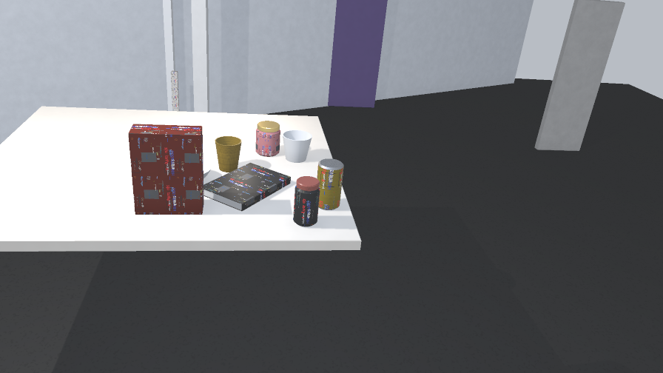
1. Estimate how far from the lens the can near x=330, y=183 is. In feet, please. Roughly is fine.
about 4 feet
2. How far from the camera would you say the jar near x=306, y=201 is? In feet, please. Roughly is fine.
about 4 feet
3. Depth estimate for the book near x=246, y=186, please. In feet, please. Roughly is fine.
about 5 feet
